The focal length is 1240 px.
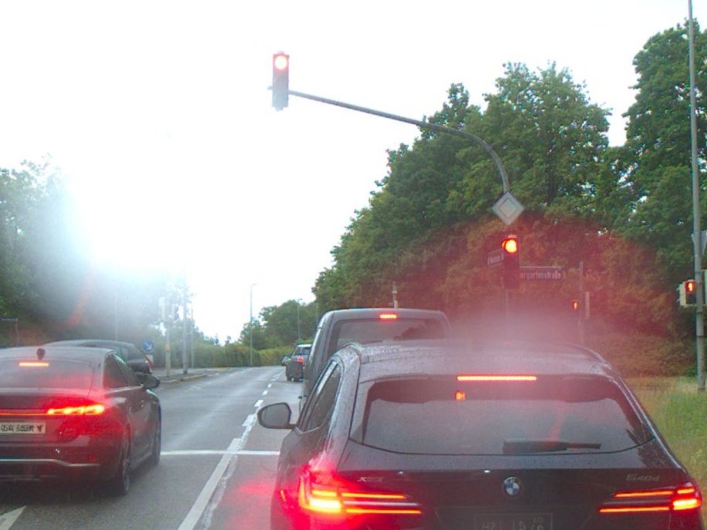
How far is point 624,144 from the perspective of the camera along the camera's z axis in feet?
177

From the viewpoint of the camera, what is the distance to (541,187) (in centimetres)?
5907

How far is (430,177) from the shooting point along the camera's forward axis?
220 ft

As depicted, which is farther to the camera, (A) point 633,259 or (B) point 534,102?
(B) point 534,102

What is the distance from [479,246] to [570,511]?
2198 inches

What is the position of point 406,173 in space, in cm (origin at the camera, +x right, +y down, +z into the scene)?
(292, -476, 6857)

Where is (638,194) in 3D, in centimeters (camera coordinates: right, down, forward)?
(1257, -295, 5507)

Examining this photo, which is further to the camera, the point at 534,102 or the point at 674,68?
the point at 534,102

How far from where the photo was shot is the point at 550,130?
207ft

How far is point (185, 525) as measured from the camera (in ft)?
33.7

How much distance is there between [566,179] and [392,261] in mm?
11444

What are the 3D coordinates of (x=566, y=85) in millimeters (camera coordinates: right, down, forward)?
(10441, -8360, 61569)

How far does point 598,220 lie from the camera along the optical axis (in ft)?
198

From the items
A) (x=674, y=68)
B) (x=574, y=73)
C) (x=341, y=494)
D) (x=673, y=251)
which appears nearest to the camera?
(x=341, y=494)

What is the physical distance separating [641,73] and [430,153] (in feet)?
59.7

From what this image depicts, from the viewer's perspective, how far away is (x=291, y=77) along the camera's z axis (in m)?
20.1

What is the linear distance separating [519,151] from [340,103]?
41.0 m

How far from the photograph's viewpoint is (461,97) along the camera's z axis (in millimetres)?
69532

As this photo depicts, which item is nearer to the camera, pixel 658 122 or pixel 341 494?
pixel 341 494

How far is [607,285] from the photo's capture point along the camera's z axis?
51.5 metres

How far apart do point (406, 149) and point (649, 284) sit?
2314 cm

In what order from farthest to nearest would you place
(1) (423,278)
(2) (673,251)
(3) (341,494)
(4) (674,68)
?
1. (1) (423,278)
2. (4) (674,68)
3. (2) (673,251)
4. (3) (341,494)

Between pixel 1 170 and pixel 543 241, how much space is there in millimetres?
31837
